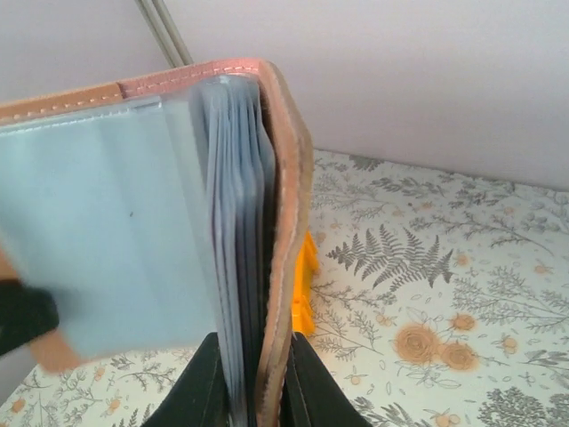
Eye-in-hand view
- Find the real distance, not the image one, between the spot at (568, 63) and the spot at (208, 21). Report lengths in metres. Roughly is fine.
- 0.47 meters.
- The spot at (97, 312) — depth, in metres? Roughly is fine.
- 0.12 meters.
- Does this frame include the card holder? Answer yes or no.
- Yes.
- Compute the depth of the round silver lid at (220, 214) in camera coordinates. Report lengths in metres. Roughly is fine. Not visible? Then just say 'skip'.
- skip
